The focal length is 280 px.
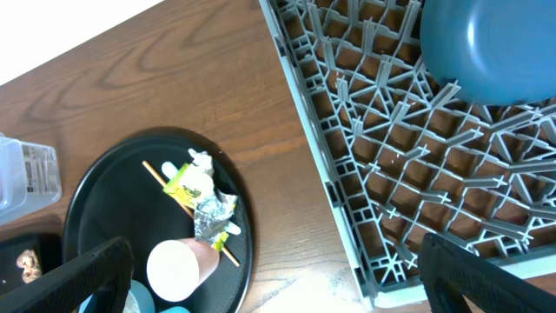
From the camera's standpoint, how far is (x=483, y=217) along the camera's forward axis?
34.6 centimetres

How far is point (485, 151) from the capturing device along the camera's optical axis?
34.3 centimetres

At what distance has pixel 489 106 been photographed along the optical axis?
35.3cm

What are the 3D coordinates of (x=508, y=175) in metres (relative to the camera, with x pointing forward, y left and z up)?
(0.337, -0.282, -0.024)

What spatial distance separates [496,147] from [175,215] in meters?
0.47

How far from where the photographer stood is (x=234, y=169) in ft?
1.48

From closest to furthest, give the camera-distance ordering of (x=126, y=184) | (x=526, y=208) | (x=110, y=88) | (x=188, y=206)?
(x=526, y=208), (x=188, y=206), (x=126, y=184), (x=110, y=88)

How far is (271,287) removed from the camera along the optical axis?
1.363 feet

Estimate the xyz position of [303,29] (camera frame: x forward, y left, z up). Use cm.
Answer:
(42.7, -4.3, 19.2)

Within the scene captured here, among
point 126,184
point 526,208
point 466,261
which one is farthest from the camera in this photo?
point 126,184

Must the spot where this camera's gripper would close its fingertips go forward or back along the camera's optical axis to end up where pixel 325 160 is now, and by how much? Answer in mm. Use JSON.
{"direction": "forward", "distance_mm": 245}

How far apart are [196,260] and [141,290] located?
15.7 cm

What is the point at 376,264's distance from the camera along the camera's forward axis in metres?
0.37

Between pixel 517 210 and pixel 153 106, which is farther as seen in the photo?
pixel 153 106

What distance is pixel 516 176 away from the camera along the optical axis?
13.11 inches

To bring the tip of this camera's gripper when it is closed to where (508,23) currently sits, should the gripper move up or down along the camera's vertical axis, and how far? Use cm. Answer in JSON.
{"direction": "up", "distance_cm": 15.9}

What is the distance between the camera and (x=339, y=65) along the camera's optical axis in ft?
1.35

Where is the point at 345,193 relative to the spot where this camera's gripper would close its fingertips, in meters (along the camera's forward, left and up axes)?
(0.292, -0.096, -0.018)

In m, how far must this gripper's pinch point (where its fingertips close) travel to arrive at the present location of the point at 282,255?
0.34

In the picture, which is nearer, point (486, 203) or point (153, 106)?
point (486, 203)

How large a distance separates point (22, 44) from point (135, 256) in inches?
26.40

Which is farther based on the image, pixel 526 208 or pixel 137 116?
pixel 137 116

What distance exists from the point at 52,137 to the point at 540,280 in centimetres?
81.7

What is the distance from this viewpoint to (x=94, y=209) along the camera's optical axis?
51.0 cm

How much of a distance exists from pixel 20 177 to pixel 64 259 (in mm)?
162

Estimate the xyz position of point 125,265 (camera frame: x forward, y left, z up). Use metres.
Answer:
(0.083, 0.044, -0.033)

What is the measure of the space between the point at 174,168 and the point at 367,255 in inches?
12.82
